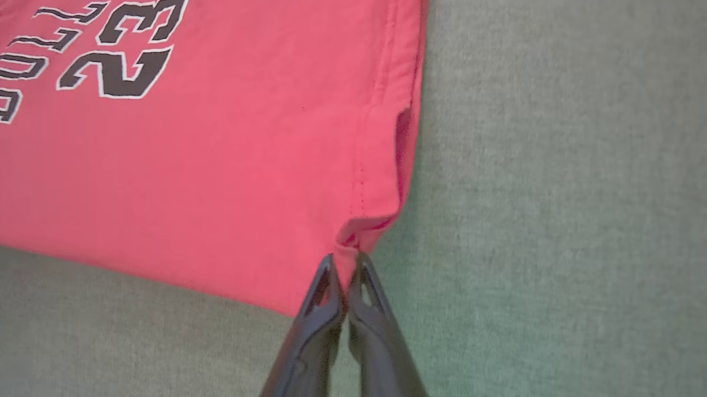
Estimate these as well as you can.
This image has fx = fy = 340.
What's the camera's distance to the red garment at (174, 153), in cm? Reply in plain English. Seen from the camera, the red garment at (174, 153) lies at a depth of 17.7 centimetres.
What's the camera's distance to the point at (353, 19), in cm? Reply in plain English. Seen from the camera, the point at (353, 19) lies at a depth of 18.5 centimetres.
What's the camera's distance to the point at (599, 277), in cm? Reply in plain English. Seen from the camera, the point at (599, 277) lies at a depth of 13.7 centimetres.
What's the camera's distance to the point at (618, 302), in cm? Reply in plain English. Seen from the camera, the point at (618, 302) lies at a depth of 13.4 centimetres.
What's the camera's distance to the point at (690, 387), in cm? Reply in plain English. Seen from the camera, the point at (690, 387) lies at a depth of 12.2 centimetres.
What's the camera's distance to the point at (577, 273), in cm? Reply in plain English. Seen from the camera, the point at (577, 273) lies at a depth of 13.9 centimetres.
